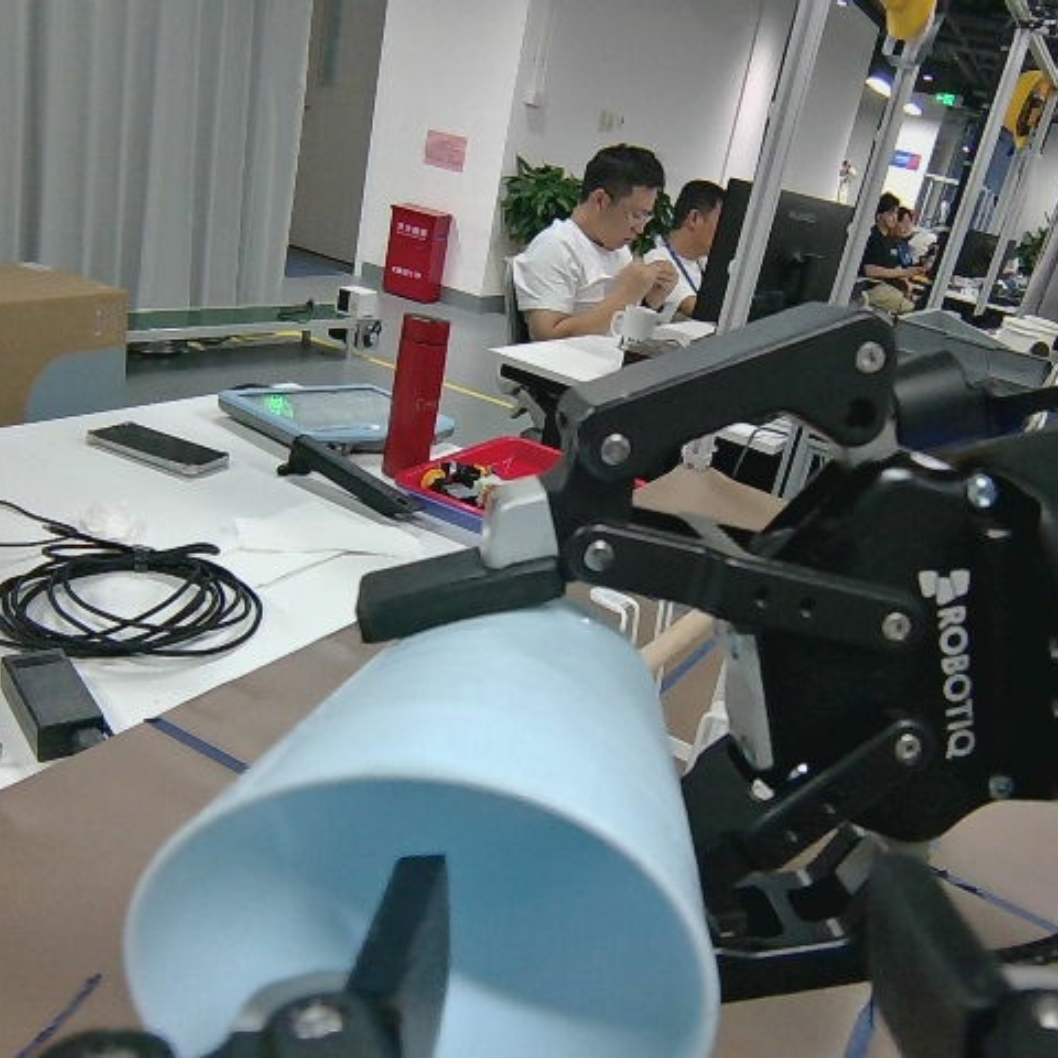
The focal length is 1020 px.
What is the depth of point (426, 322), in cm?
131.4
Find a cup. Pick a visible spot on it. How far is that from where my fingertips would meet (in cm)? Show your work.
Where the fingertips would meet: at (673, 899), depth ≈ 16.0 cm
Cup: at (497, 743), depth ≈ 13.4 cm
Ahead = object depth - fingertip depth = 13.4 - 16.0 = -2.6 cm
Right of the fingertips ≈ -2.5 cm
Down from the fingertips ≈ -3.0 cm
Straight-line distance = √(ahead² + right² + down²) = √((-2.6)² + (-2.5)² + (-3.0)²) = 4.7 cm
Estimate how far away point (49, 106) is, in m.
3.451
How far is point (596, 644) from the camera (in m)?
0.188
